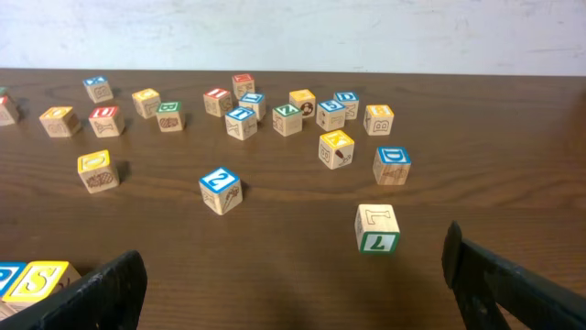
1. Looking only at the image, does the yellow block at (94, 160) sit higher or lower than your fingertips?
Higher
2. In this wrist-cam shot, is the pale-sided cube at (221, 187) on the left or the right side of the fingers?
Left
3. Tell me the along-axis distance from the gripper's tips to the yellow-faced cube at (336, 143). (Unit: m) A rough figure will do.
0.24 meters
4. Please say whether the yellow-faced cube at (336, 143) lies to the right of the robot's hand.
Yes
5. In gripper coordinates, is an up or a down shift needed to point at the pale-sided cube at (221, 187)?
Down
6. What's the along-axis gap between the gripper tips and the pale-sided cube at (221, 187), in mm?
173 millimeters
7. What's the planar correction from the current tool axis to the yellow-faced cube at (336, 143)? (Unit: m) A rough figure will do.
0.05 meters right and 0.05 meters down
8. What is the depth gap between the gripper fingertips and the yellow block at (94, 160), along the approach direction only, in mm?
211 millimeters
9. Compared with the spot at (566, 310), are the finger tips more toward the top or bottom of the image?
Top
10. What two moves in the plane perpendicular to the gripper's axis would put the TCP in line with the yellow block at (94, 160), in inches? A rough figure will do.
8 inches left and 2 inches down
